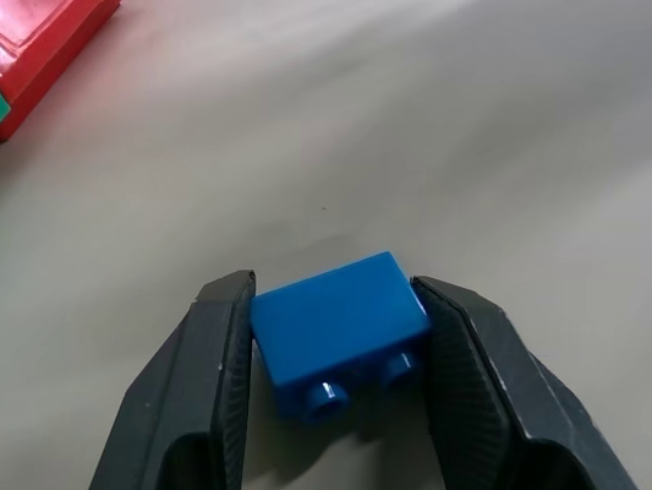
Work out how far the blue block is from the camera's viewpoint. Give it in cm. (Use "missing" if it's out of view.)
8.9 cm

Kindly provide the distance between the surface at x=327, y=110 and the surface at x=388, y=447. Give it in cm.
9.4 cm

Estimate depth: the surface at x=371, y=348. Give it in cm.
8.6 cm

